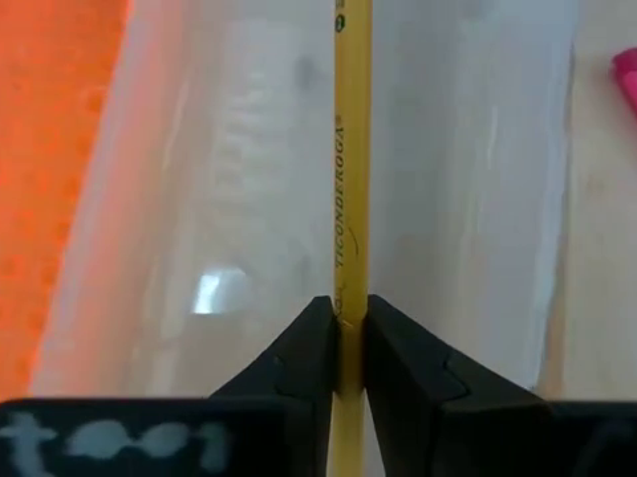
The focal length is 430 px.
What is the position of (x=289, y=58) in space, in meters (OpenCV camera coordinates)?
(-0.011, -0.069, 0.165)

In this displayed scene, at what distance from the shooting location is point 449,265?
15.3 cm

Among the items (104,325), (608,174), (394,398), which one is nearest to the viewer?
(394,398)

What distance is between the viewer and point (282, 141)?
0.161m

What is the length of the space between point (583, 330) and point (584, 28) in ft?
0.381

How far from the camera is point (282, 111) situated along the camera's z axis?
0.163 metres

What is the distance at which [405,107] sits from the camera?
162 millimetres

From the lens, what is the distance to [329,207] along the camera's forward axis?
0.157 meters

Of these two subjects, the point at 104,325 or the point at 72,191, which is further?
the point at 72,191

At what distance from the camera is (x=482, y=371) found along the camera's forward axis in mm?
68

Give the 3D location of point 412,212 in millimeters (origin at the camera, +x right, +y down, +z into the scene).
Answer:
(34, -9, 156)

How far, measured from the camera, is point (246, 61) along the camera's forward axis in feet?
0.543

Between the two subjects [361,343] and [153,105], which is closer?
[361,343]

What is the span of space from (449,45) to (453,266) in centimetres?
8.5

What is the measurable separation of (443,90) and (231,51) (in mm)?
83

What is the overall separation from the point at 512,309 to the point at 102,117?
6.58 inches

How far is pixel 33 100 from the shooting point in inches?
6.61

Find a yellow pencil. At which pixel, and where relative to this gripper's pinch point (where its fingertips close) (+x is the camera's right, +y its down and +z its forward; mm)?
(348, 187), offset (-2, -31, -20)
